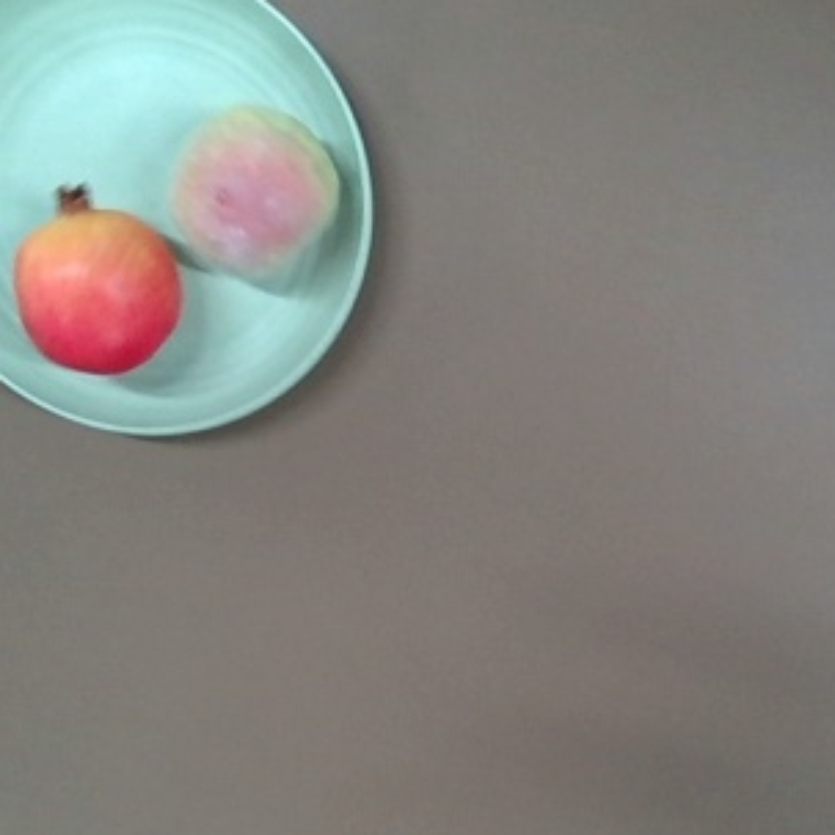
Operator: Find the distance between the plate and the camera. Tell me briefly.
Robot: I'd estimate 20.4 in.
Operator: Estimate how far from the lens the pomegranate @ [97, 276] is. Tell me briefly.
Robot: It's 17.0 in away.
Operator: Can I get the width of the pomegranate @ [97, 276]? Tell me briefly.
Robot: I'd say 2.7 in.
